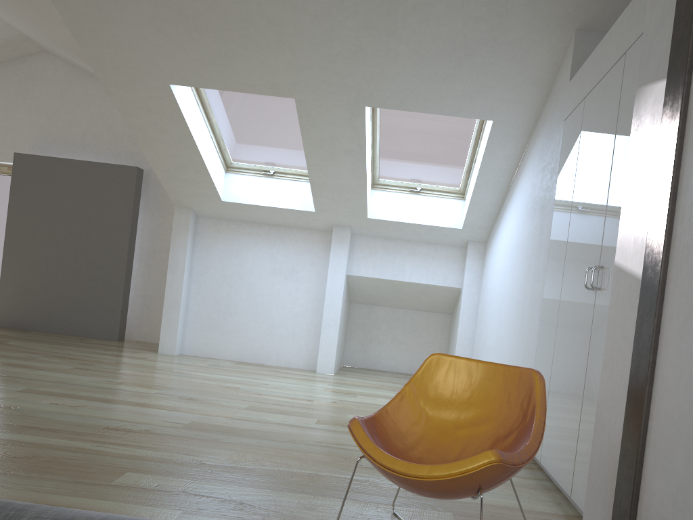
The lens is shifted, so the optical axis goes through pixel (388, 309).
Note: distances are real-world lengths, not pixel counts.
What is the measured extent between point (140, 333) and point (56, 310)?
1.04m

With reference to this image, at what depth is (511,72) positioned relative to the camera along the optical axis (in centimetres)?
440

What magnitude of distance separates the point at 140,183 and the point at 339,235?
290cm

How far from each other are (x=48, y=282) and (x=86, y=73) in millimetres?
2822

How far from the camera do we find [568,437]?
3080 millimetres

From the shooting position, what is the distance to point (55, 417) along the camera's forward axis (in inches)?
140

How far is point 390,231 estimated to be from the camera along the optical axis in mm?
6894

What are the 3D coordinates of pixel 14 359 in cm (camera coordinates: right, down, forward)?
(-334, 45, 538)

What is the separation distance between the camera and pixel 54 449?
9.66 feet

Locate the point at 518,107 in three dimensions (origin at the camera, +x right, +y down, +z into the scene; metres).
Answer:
(1.03, -1.59, 4.74)

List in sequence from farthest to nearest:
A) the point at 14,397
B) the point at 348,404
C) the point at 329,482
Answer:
the point at 348,404
the point at 14,397
the point at 329,482

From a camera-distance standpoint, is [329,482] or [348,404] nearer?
[329,482]

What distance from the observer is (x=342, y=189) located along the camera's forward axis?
618cm

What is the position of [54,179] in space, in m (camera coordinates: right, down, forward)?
(-4.26, -1.67, 7.68)

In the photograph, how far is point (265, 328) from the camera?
7.10 m

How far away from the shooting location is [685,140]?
1.79 meters

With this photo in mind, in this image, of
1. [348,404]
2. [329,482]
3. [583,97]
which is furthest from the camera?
[348,404]

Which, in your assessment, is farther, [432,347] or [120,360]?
[432,347]

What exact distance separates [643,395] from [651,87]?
43.0 inches

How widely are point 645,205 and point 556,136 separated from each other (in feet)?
7.57

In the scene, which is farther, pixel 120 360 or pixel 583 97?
pixel 120 360

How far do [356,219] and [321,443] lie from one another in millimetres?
3556

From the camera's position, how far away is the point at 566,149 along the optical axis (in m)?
3.85
